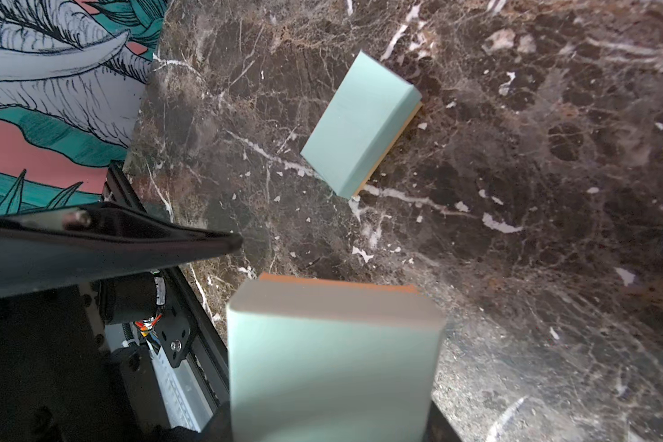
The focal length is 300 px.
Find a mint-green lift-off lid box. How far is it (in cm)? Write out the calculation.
Location: (375, 103)
Edges: (326, 107), (389, 149)
Size in the image = sqrt((389 - 326)**2 + (149 - 107)**2) = 76 px
Physical size ~ 5.5 cm
Depth = focal length * physical size / size in the image = 300 * 5.5 / 76 = 21.7 cm
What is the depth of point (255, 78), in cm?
32.4
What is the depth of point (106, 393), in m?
0.142
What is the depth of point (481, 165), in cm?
18.5
